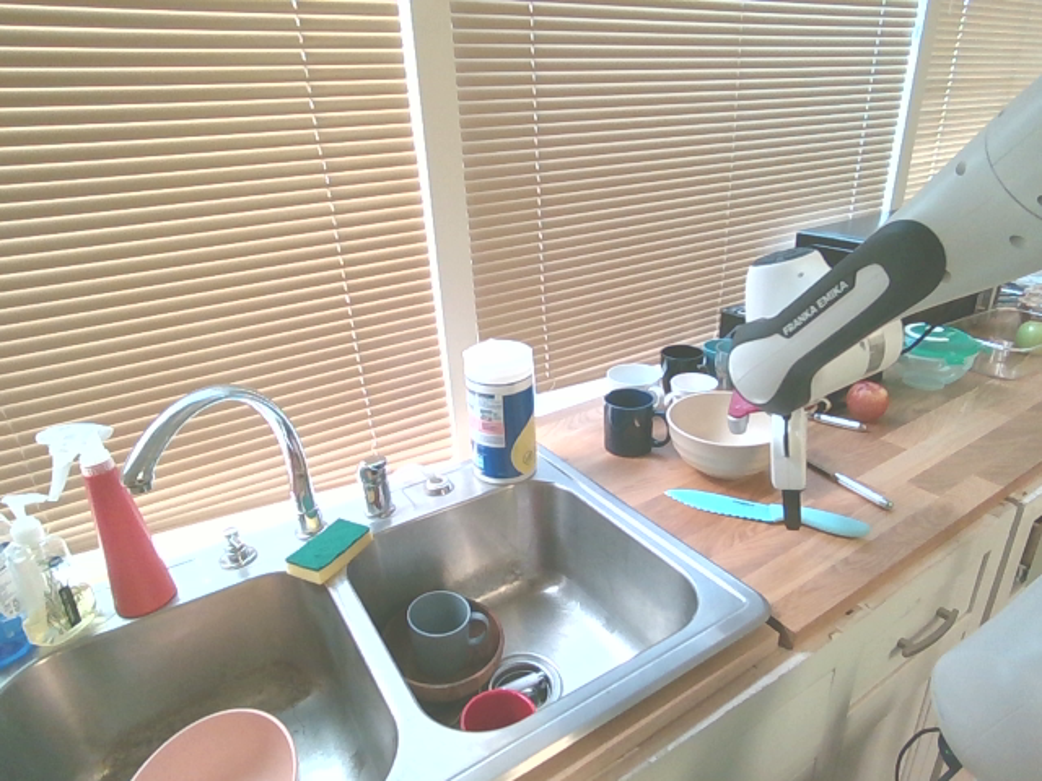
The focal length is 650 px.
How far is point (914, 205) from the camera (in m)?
0.48
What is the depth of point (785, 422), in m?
0.71
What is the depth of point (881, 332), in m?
0.63
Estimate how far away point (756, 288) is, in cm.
71.5
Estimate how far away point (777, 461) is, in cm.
73.0
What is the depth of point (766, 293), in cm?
70.7
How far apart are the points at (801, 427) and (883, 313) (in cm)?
24.7
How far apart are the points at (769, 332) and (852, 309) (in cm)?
9.0
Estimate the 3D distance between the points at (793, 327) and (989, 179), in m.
0.18
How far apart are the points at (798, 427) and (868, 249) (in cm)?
27.4
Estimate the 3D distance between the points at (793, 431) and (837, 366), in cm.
12.2
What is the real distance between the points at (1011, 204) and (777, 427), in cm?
35.0
